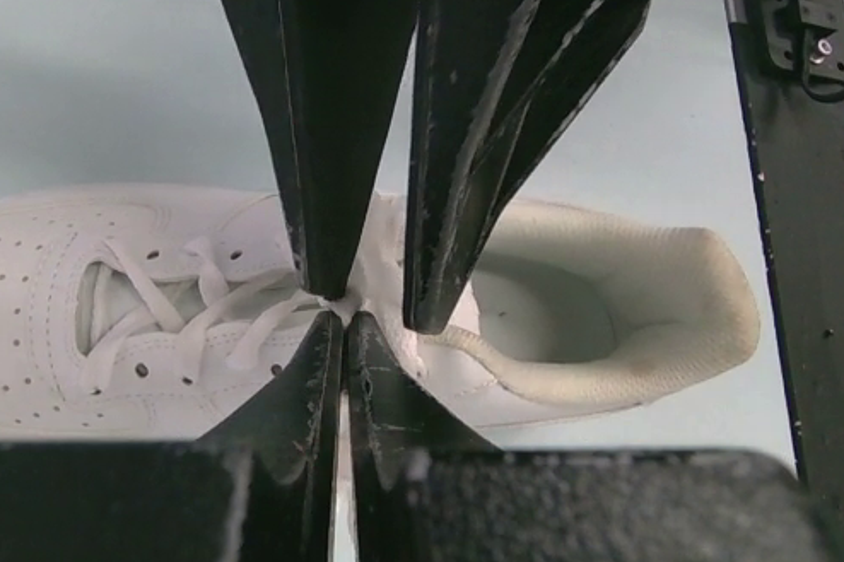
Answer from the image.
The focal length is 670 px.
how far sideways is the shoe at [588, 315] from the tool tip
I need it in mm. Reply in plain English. The side offset from the fingertips to the shoe at [588, 315] works out to 95 millimeters to the right.
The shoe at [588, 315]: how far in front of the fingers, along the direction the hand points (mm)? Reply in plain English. The approach depth from the fingertips to the shoe at [588, 315] is about 66 millimeters.
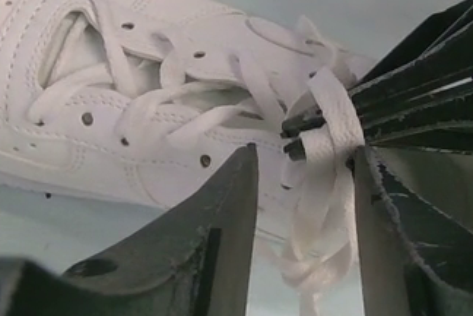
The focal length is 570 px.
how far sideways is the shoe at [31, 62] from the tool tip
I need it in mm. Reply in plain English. The side offset from the fingertips to the shoe at [31, 62] works out to 83 millimeters to the left.
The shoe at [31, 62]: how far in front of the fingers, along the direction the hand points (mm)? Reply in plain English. The approach depth from the fingertips to the shoe at [31, 62] is about 36 millimeters.
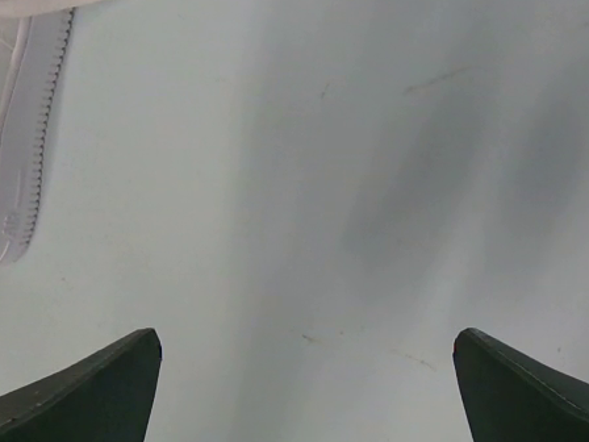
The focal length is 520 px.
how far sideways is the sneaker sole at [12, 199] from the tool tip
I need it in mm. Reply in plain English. The side offset from the fingertips to the sneaker sole at [12, 199] works out to 169 millimeters to the left.
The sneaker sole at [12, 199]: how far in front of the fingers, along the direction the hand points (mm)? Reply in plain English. The approach depth from the fingertips to the sneaker sole at [12, 199] is about 138 millimeters.
